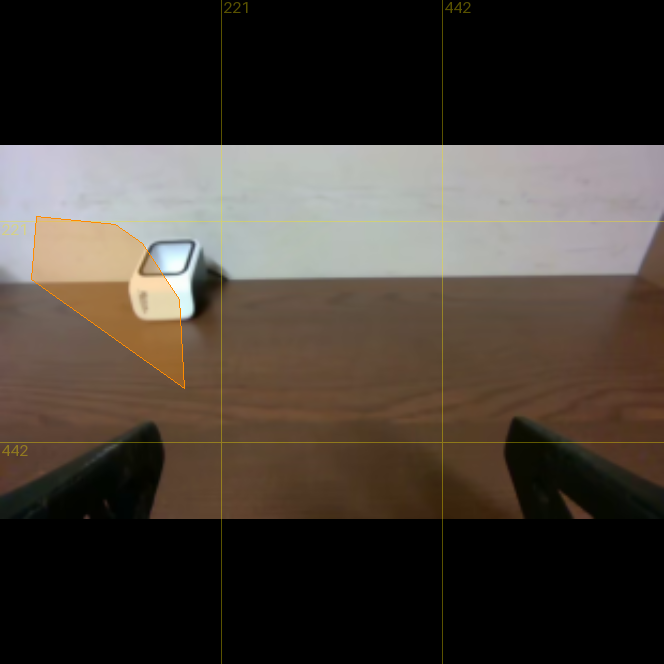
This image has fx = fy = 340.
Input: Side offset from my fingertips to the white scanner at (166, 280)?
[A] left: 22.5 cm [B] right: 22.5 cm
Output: [A] left: 22.5 cm
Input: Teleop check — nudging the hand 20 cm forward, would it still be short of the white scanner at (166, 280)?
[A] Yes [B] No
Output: [A] Yes
